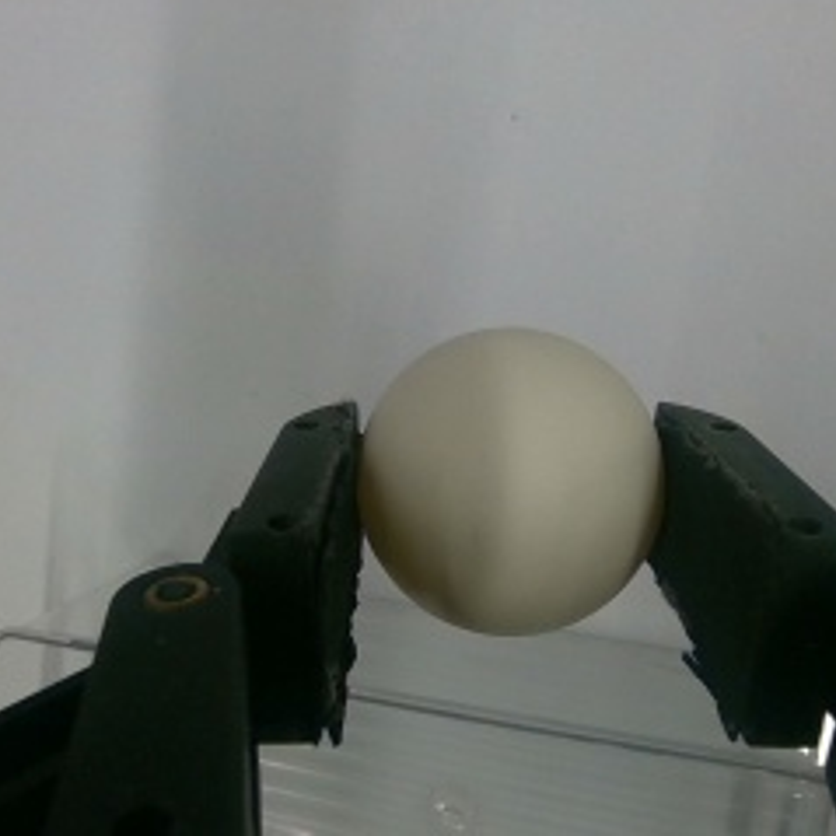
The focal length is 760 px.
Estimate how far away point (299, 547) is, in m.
0.068
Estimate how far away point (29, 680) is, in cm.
31.5
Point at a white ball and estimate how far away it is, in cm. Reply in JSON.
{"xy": [508, 470], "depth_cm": 8.0}
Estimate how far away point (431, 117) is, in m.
0.252
